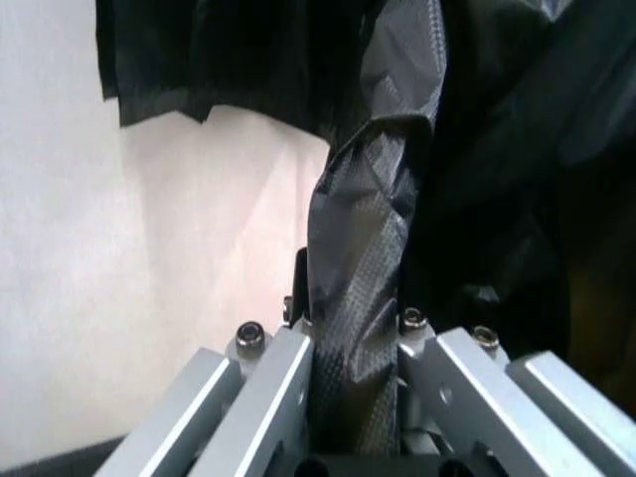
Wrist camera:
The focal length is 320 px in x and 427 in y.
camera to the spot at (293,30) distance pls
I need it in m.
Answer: 0.301 m.
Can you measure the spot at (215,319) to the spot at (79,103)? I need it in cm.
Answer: 23.8 cm.
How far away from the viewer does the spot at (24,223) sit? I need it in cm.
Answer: 29.0 cm.
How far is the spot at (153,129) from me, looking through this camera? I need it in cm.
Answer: 31.0 cm.
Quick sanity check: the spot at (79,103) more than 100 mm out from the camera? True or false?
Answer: True.
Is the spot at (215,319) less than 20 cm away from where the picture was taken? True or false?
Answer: False.
